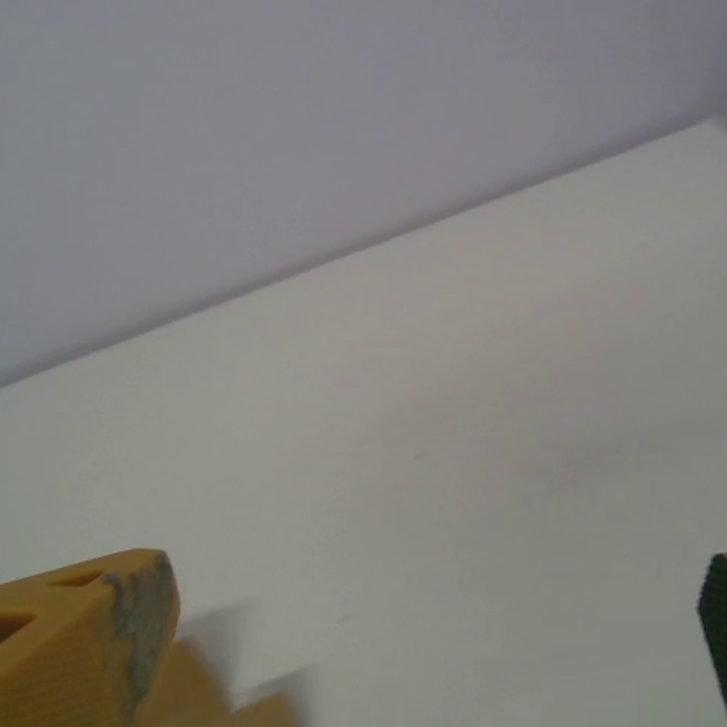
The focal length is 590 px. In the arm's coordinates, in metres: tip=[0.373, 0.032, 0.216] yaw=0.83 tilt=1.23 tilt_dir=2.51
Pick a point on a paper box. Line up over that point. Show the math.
Paper box: pixel (206, 705)
Where the gripper would land: below the image
Offset right in the image ~ -0.185 m
Offset up in the image ~ 0.041 m
Image right, in the arm's axes = (cos(yaw), sin(yaw)) = (cos(0.83), sin(0.83)) = (0.675, 0.738)
Image up, in the arm's axes = (-sin(yaw), cos(yaw)) = (-0.738, 0.675)
Move = offset right * image right + offset up * image up = -0.185 * (0.675, 0.738) + 0.041 * (-0.738, 0.675) = (-0.155, -0.109) m
Target = tip + move = (0.373, 0.032) + (-0.155, -0.109) = (0.218, -0.077) m
Distance to move = sqrt((-0.155)**2 + (-0.109)**2) = 0.189 m
Lined up to begin with (within 0.02 m)? 0.189 >= 0.02, so no
